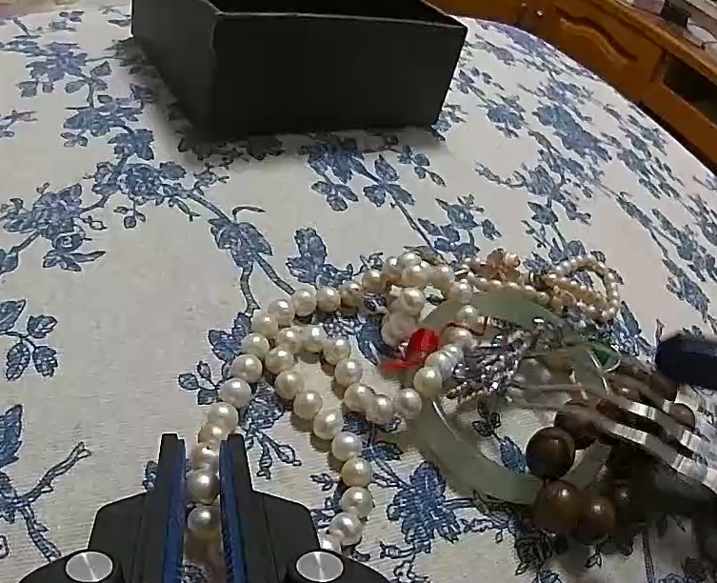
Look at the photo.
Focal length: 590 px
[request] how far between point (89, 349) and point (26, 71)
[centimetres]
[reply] Around 18.5 centimetres.
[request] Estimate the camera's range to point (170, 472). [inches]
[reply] The camera is 4.0 inches from point (170, 472).
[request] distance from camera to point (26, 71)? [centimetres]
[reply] Around 24.5 centimetres.
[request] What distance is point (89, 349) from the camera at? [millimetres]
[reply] Point (89, 349) sits about 146 millimetres away.
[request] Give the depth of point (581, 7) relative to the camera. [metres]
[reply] Looks like 1.330 metres.
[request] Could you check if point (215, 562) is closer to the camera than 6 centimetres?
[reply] Nope
